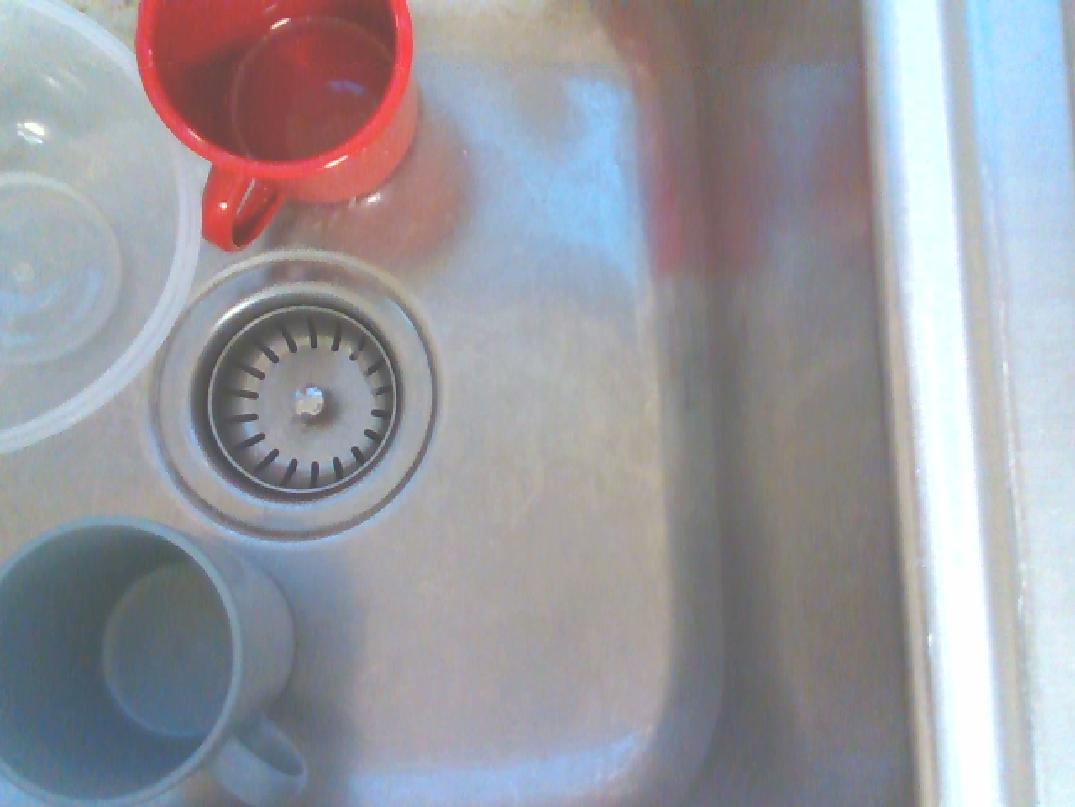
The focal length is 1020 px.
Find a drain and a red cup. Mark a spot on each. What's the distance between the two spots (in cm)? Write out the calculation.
Drain: pixel (304, 394), depth ≈ 41.9 cm
Red cup: pixel (293, 93), depth ≈ 41.7 cm
Difference in the image plane ≈ 12.3 cm
Depth difference = 41.9 - 41.7 = 0.2 cm
Straight-line distance = sqrt(difference in the image plane^2 + depth difference^2) = sqrt(12.3^2 + 0.2^2) = 12.3 cm
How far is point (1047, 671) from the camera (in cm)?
20.1
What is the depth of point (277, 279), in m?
0.42
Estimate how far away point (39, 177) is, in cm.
40.9
